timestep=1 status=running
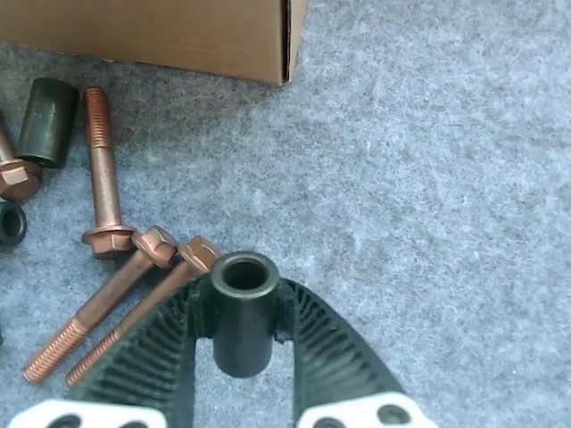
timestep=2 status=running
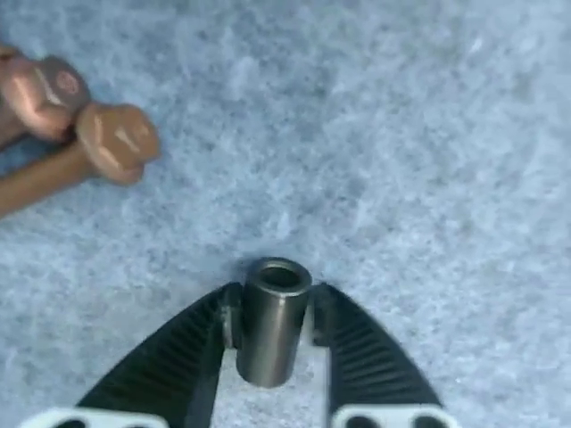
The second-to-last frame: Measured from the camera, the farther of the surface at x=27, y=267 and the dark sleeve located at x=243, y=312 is the surface at x=27, y=267.
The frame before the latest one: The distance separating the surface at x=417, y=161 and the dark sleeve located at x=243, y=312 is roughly 0.103 m.
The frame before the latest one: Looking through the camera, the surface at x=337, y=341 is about 0.095 m away.
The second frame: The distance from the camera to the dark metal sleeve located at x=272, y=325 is 0.104 m.
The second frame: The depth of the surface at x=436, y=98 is 0.093 m.
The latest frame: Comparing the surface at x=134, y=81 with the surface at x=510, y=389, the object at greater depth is the surface at x=510, y=389.
